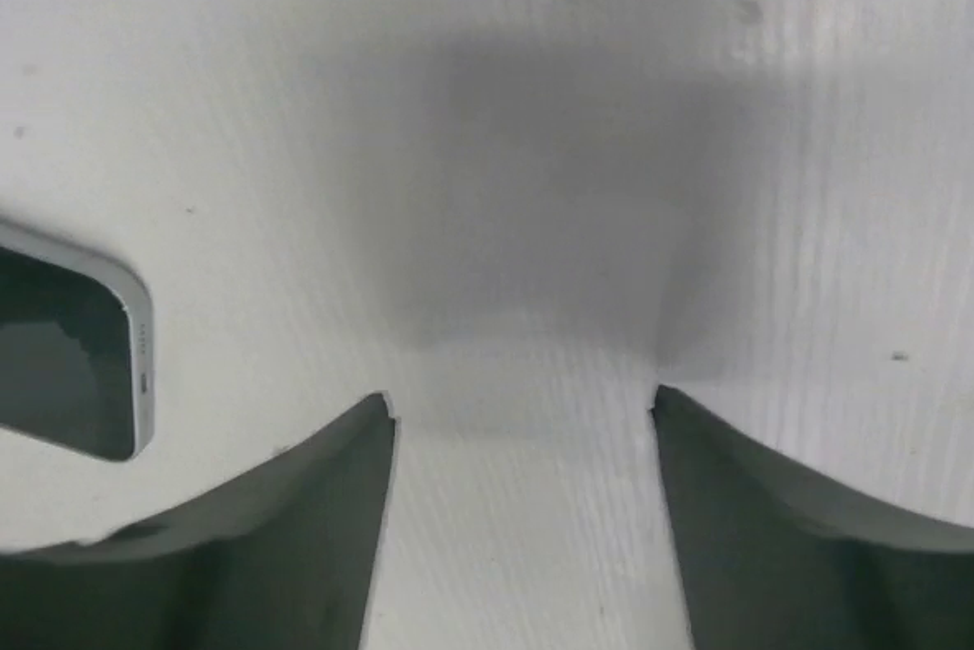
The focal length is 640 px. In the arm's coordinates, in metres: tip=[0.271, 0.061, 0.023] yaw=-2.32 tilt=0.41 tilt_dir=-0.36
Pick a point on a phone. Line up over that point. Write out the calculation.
Phone: pixel (74, 308)
Spot straight below the gripper: (532, 368)
Offset right in the picture ≈ -0.121 m
Offset up in the picture ≈ 0.011 m
Picture right, in the arm's axes = (cos(yaw), sin(yaw)) = (cos(-2.32), sin(-2.32)) = (-0.681, -0.732)
Picture up, in the arm's axes = (-sin(yaw), cos(yaw)) = (0.732, -0.681)
Move = offset right · picture right + offset up · picture up = -0.121 · (-0.681, -0.732) + 0.011 · (0.732, -0.681) = (0.090, 0.081) m
Target = tip + move = (0.271, 0.061) + (0.090, 0.081) = (0.361, 0.142) m
Distance to move = √(0.090² + 0.081²) = 0.121 m
Lined up before moving (within 0.02 m)? 0.121 ≥ 0.02, so no
